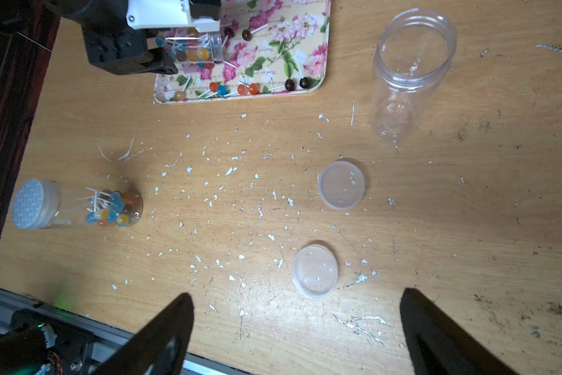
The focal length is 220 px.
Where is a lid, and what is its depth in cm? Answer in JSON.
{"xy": [340, 182], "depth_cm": 26.4}
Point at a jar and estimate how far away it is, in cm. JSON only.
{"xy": [406, 42], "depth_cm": 16.2}
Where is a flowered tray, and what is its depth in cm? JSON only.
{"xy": [286, 51], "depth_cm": 31.8}
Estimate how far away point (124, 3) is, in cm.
21.0
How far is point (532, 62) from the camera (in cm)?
22.9
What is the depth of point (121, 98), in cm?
41.7
